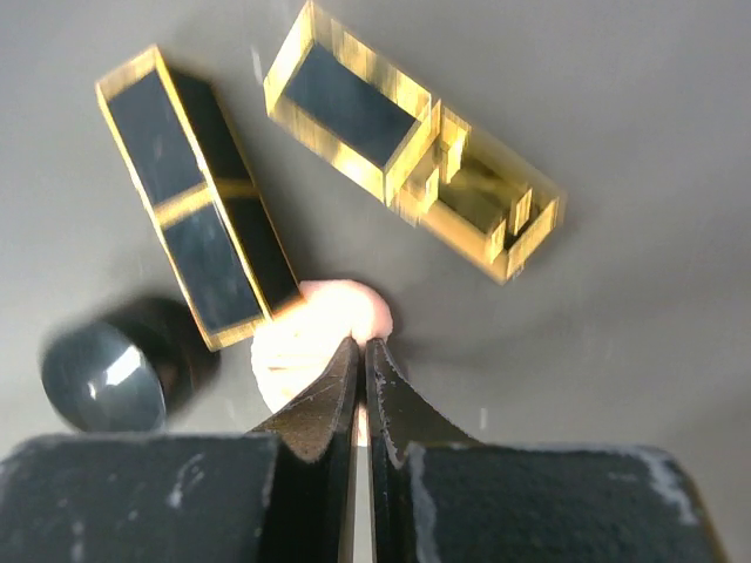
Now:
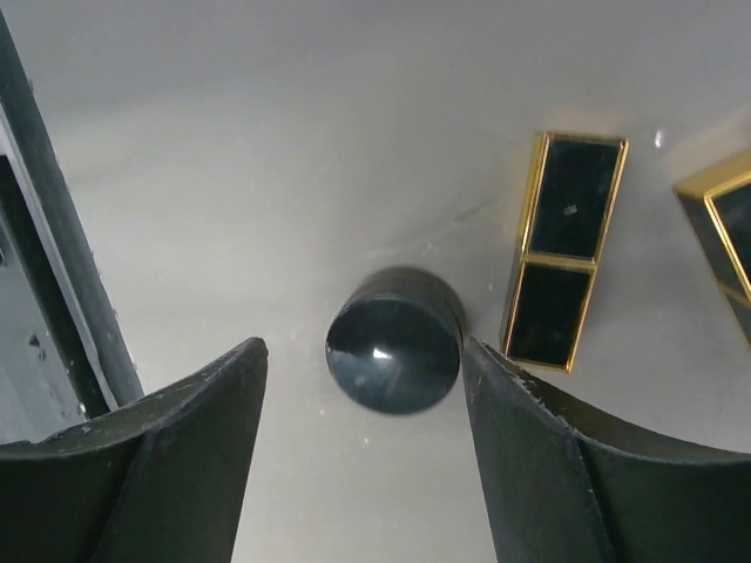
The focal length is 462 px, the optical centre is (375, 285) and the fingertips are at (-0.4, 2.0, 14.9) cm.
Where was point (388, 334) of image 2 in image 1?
[83, 368]
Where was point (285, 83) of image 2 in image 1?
out of view
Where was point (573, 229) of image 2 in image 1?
[171, 164]
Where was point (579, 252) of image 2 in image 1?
[190, 183]
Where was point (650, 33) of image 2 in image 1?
out of view
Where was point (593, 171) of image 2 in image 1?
[152, 102]
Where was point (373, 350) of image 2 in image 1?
[89, 388]
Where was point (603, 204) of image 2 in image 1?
[180, 125]
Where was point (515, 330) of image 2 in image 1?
[195, 303]
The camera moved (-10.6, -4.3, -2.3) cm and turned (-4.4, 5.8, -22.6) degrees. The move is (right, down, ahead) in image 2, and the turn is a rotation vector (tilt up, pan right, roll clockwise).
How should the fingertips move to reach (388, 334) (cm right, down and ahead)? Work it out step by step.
In image 1: (83, 368)
Lens distortion: small
Corrected for the turn = (83, 368) rotated by (4.4, -5.8, 22.6) degrees = (11, 201)
Disparity in x = 11 - 388 = -377 px
Pixels from centre = 11 - 375 = -364 px
Depth = (focal length × move right - pixels from centre × move ahead) / disparity = (462 × (-10.6) - (-364) × (-2.3)) / (-377) = (-4897.2 - 837.2) / (-377) = -5734.4 / (-377) = 15.2 cm
Right of the camera = (x - centre x) × depth / focal length = (388 - 375) × 15.2 / 462 = 0.4 cm
Down from the camera = (y - centre y) × depth / focal length = (334 - 285) × 15.2 / 462 = 1.6 cm
Offset = (right, down, depth) - fingertips = (0.4, 1.6, 15.2) - (-0.4, 2.0, 14.9) = (0.8, -0.4, 0.3) cm
Between the fingers? yes
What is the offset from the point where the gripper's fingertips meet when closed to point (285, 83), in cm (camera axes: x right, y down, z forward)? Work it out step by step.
In image 1: out of view, so can't triangulate
Depth by eye ≈ 16.2 cm
Right of the camera = (x - centre x) × depth / focal length = (285 - 375) × 16.2 / 462 = -3.2 cm
Down from the camera = (y - centre y) × depth / focal length = (83 - 285) × 16.2 / 462 = -7.1 cm
Offset = (right, down, depth) - fingertips = (-3.2, -7.1, 16.2) - (-0.4, 2.0, 14.9) = (-2.8, -9.1, 1.3) cm
Between the fingers? no
